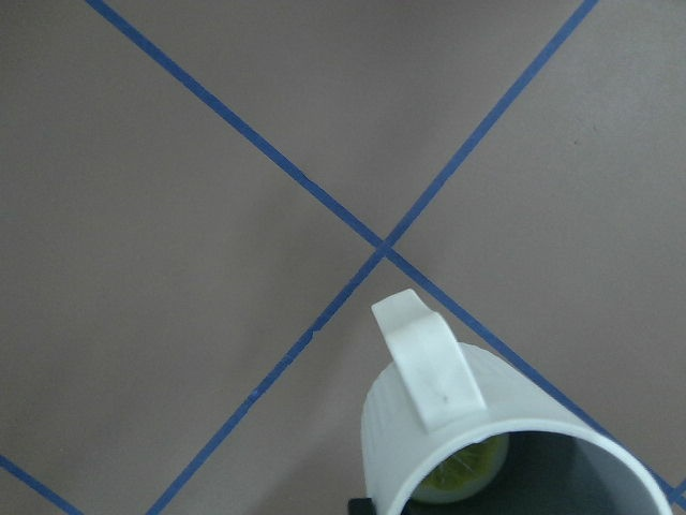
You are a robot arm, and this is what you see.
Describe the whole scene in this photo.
A white mug with a handle is at the lower right, with a yellow-green object visible inside it. Behind it is a plain greyish-brown surface crossed by straight blue lines.
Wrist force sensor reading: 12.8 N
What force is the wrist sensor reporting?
The wrist sensor is reporting a force of 12.8 N.
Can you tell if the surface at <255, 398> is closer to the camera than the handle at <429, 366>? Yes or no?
no
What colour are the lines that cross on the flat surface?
Blue
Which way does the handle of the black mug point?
The mug is white, not black.
